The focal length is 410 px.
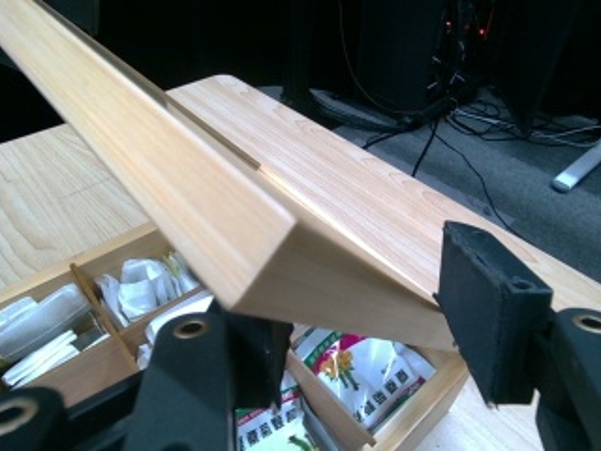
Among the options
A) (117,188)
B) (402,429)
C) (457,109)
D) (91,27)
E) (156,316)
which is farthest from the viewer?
(457,109)

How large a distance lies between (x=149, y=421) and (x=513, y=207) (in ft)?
5.161

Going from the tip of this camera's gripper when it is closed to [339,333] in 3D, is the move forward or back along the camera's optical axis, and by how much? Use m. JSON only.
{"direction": "forward", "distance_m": 0.139}

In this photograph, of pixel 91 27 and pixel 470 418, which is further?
pixel 470 418

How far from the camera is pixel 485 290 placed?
7.4 centimetres

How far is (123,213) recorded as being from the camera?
0.431 m

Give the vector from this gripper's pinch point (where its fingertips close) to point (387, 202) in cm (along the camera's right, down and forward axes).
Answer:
(7.8, -3.4, 32.9)

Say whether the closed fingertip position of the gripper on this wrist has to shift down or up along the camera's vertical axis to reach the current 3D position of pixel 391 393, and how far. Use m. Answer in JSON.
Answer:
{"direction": "down", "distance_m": 0.089}

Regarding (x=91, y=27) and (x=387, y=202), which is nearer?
(x=91, y=27)

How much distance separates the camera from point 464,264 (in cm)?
8.4

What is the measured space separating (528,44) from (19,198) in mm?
1717

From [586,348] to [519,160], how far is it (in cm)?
180.7

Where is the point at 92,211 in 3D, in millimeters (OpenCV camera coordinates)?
(-211, -14, 433)

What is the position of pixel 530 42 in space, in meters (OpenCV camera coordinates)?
(0.877, -0.699, 1.482)

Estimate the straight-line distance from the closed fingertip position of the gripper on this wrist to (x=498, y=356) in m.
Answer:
0.047

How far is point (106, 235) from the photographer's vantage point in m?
0.408

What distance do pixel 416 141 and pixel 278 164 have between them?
137.2 cm

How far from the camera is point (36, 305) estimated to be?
0.871 feet

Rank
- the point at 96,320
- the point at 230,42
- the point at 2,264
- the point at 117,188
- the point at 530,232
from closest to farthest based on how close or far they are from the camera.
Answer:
the point at 96,320, the point at 2,264, the point at 117,188, the point at 530,232, the point at 230,42

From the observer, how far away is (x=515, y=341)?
0.069 m

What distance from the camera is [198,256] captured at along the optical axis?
54mm

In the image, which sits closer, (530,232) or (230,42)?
(530,232)

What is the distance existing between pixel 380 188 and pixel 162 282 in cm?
26.3

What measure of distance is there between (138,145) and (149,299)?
0.239 m

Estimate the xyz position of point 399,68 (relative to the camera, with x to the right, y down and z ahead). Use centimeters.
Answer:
(38.3, -60.8, 155.3)

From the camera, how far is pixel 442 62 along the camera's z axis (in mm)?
1712

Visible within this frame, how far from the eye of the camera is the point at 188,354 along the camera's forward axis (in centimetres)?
6.4
